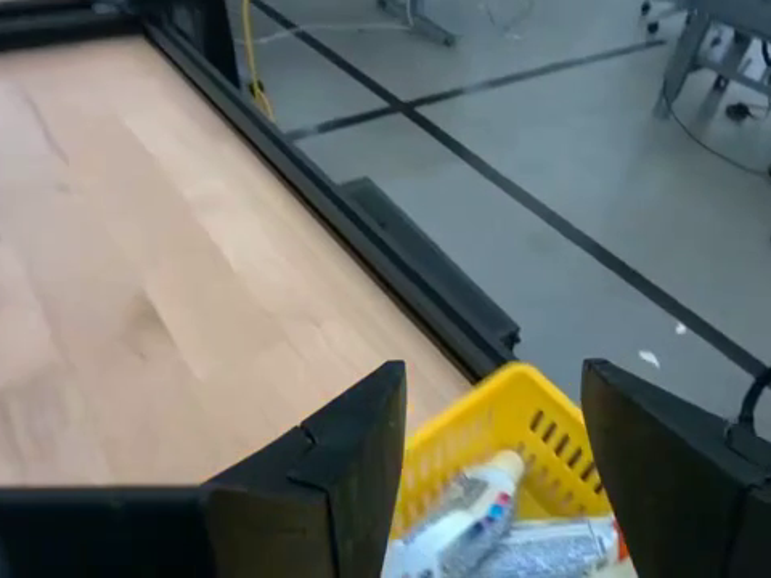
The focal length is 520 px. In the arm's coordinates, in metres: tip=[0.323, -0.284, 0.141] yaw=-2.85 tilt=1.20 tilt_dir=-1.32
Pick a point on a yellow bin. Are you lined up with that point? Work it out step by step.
Yellow bin: pixel (529, 431)
Where the gripper would land if lowered vertically: (442, 551)
Error right in the image ≈ 0.037 m
Error up in the image ≈ 0.054 m
Image right, in the arm's axes = (cos(yaw), sin(yaw)) = (cos(-2.85), sin(-2.85)) = (-0.958, -0.287)
Image up, in the arm's axes = (-sin(yaw), cos(yaw)) = (0.287, -0.958)
Move = error right × image right + error up × image up = 0.037 × (-0.958, -0.287) + 0.054 × (0.287, -0.958) = (-0.020, -0.062) m
New position = tip + move = (0.323, -0.284) + (-0.020, -0.062) = (0.303, -0.346) m
Distance to move = √((-0.020)² + (-0.062)²) = 0.065 m
Lined up (within 0.02 m)? 0.065 ≥ 0.02, so no
